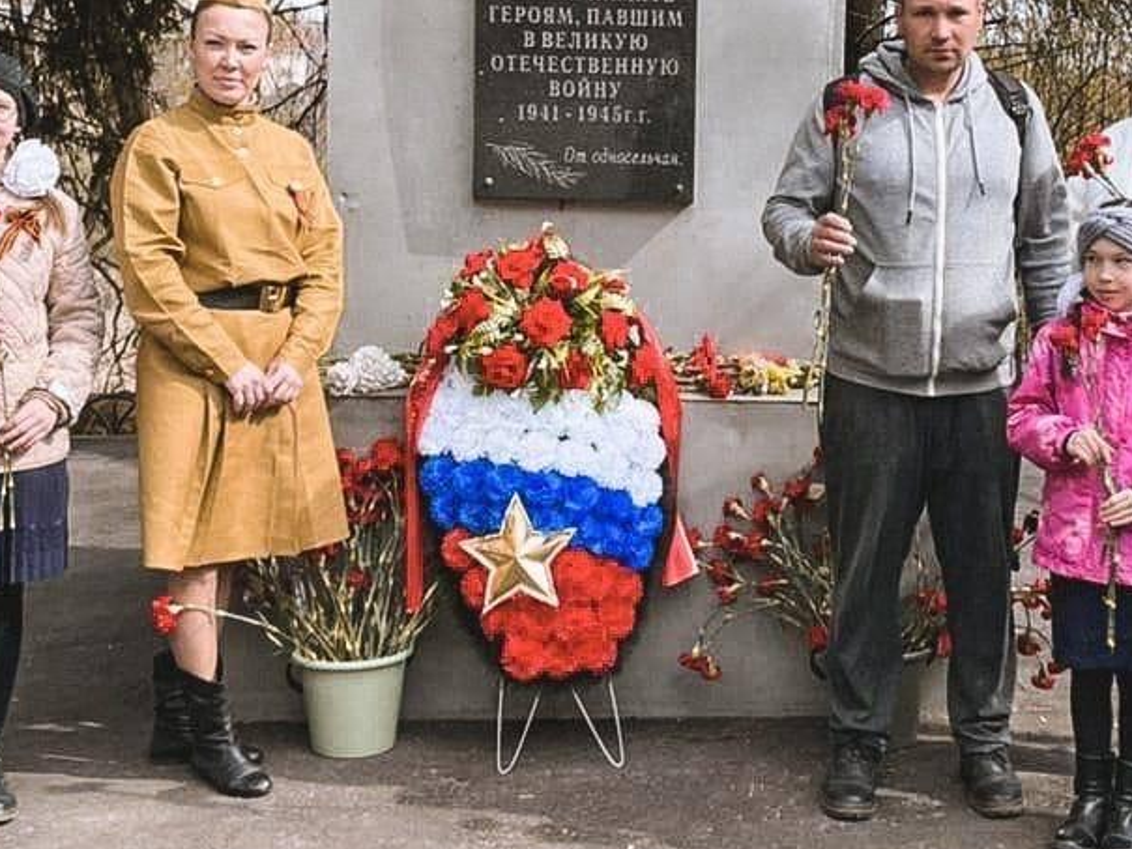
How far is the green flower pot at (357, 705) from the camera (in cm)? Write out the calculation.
Edge pixels: (293, 674), (406, 674)
Real size ≈ 26.4 cm
Size in pixels = 406 - 293 = 113 px
Focal length ≈ 1900 px
Depth = focal length × real size / size in pixels = 1900 × 26.4 / 113 = 443.9 cm
